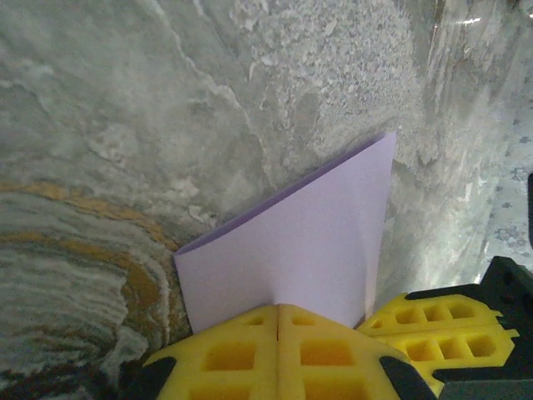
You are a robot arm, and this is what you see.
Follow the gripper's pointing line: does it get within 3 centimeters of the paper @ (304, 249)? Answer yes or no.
yes
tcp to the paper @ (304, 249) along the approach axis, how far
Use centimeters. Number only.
1.5
